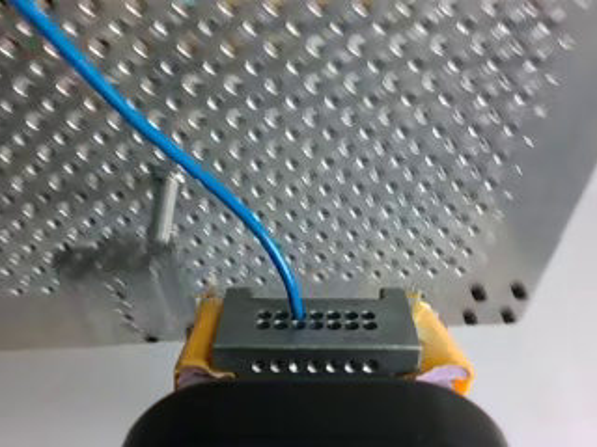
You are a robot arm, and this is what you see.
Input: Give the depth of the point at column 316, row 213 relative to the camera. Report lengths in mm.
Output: Approximately 345mm.
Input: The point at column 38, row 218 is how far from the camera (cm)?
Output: I'd say 33.3cm.
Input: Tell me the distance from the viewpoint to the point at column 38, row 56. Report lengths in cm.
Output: Approximately 26.6cm.
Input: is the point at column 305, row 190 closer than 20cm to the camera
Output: No.
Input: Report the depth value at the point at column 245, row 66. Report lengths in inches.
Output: Roughly 10.8in.
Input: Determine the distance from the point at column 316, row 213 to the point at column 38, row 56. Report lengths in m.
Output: It's about 0.169m.
